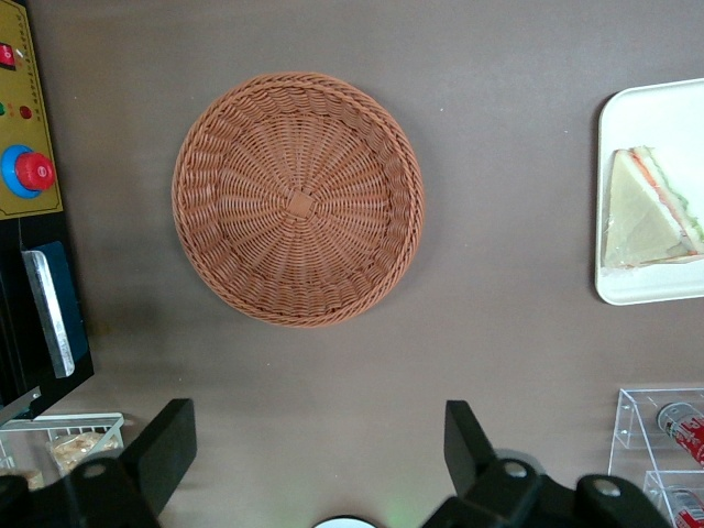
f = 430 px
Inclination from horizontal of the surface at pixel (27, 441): 0 degrees
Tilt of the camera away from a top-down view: 15 degrees
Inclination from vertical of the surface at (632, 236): 34 degrees
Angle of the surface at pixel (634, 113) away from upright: 89 degrees
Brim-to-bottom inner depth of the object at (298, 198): 1.7 inches
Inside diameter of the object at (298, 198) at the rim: 10.8 inches
